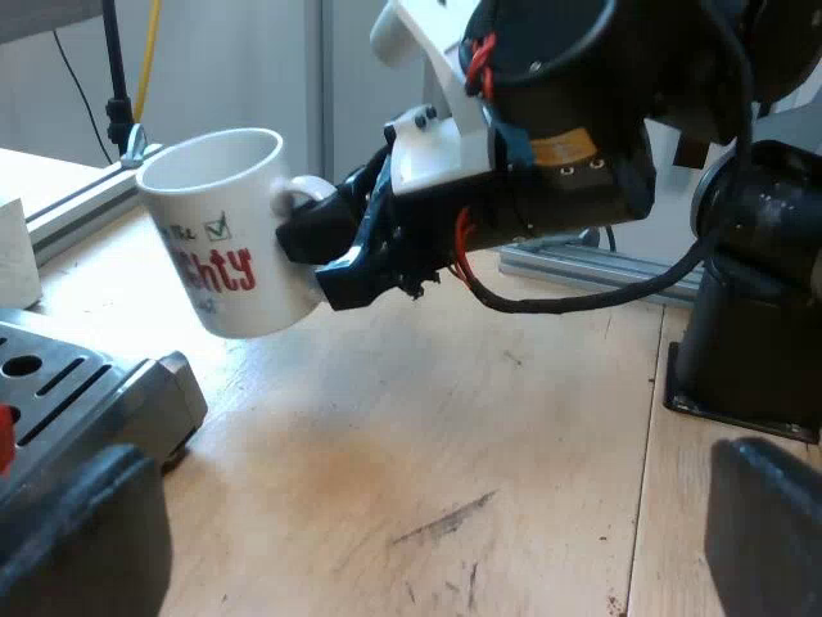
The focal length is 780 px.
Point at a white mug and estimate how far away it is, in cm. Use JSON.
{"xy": [225, 232], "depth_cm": 40.0}
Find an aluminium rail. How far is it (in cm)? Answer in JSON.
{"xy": [578, 264], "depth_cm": 63.4}
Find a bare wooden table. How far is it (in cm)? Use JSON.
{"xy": [424, 437], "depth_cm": 46.0}
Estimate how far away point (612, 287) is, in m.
0.629
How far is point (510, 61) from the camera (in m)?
0.272
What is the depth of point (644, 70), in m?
0.276
